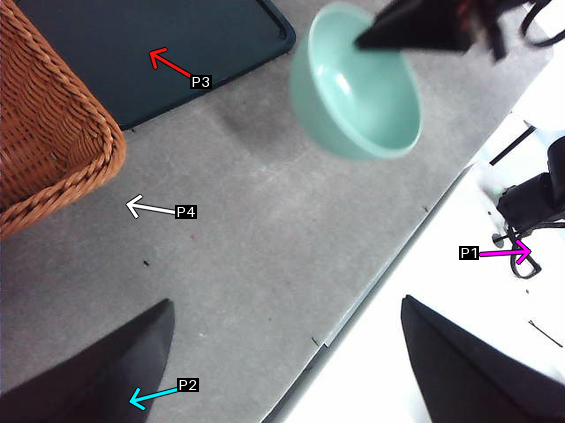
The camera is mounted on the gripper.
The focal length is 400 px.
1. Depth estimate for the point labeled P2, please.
9.6 cm
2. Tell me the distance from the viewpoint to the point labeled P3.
39.1 cm
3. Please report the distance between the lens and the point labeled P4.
33.1 cm
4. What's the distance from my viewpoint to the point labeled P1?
52.4 cm
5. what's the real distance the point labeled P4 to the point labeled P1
48.7 cm
